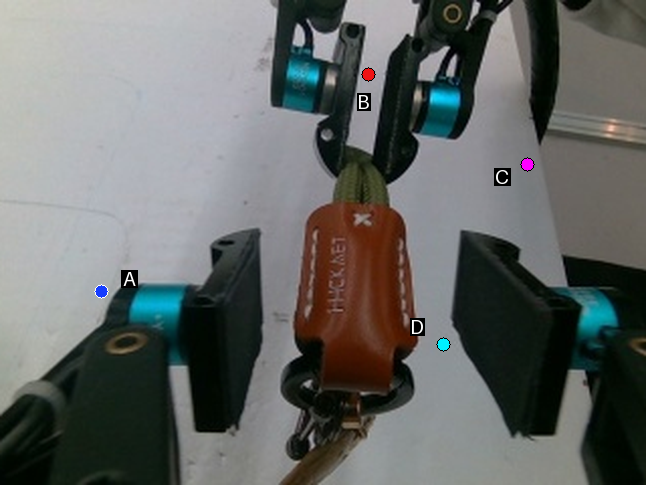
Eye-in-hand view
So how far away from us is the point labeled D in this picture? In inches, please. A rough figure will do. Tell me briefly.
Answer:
Its depth is about 9 inches.
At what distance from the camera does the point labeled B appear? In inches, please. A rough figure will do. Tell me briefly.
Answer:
Maybe 14 inches.
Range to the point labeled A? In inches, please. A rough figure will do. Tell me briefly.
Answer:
It's about 10 inches away.
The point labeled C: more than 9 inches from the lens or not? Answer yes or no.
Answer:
yes
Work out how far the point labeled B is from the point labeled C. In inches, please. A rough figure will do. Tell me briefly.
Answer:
It comes to 6 inches.
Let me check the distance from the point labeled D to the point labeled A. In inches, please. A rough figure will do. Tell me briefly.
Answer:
That's roughly 8 inches.
